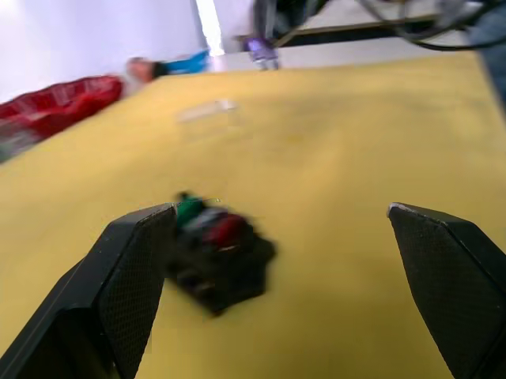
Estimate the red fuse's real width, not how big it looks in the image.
13 millimetres
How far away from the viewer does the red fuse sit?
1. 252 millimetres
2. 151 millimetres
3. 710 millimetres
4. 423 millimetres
2.
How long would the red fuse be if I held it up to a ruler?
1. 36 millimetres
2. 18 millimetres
2.
